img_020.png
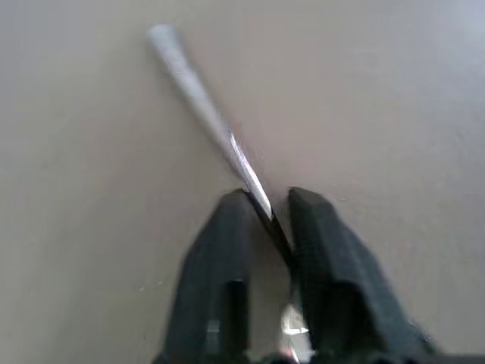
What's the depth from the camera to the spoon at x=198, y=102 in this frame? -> Approximately 4.4 in
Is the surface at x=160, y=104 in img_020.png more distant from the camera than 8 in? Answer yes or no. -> No
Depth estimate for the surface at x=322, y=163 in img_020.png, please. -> Approximately 4.2 in
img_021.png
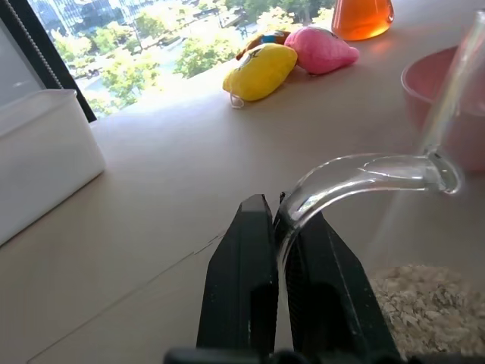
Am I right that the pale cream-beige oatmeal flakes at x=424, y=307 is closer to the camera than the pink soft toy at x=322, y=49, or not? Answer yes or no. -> Yes
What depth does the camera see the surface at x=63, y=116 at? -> Approximately 11.0 in
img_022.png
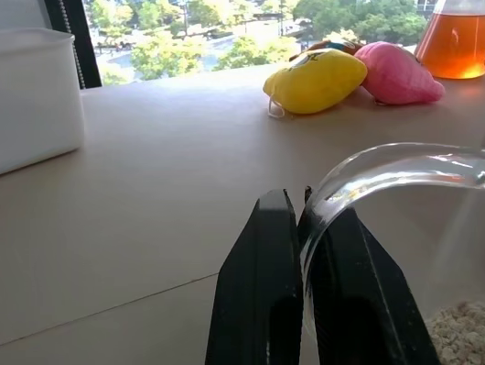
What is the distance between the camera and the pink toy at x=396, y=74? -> Approximately 13.2 in
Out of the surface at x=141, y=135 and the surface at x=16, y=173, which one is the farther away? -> The surface at x=141, y=135
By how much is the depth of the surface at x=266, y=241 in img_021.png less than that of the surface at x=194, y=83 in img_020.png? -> 1.7 in
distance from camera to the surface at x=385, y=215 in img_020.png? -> Approximately 4.0 in
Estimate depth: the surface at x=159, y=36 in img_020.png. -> Approximately 4.6 in
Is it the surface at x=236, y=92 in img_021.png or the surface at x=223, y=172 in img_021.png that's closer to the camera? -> The surface at x=223, y=172 in img_021.png
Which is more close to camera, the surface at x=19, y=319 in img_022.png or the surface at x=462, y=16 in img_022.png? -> The surface at x=19, y=319 in img_022.png
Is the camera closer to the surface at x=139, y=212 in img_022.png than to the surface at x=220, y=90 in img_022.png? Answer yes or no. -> Yes
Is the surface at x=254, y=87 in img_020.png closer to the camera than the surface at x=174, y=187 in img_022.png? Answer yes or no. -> Yes
